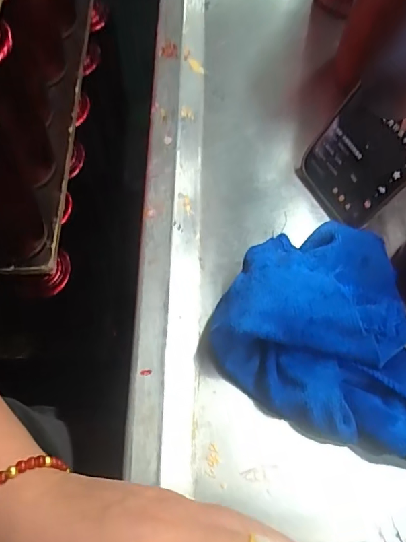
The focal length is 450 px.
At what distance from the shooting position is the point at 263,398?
0.284 m

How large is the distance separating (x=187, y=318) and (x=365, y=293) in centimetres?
11.5

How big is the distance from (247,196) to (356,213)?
8.0cm

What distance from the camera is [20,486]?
0.197m

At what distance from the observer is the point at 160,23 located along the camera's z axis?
45.0 cm

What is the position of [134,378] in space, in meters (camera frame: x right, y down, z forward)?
(-0.047, 0.074, 0.285)

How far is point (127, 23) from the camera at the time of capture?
0.762 m

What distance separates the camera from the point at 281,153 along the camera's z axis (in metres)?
0.395

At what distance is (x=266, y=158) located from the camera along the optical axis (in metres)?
0.394

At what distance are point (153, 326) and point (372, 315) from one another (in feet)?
0.448

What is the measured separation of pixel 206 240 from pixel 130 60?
1.895 ft

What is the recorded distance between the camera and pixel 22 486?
19.8cm

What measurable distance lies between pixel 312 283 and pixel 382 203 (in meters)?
0.095

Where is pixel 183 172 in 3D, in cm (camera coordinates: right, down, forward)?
(-2.0, -7.1, 37.5)

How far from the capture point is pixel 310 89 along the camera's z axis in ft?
1.451

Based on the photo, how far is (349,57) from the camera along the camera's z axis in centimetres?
41.7

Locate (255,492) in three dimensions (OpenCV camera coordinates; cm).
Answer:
(3.0, 13.8, 25.8)
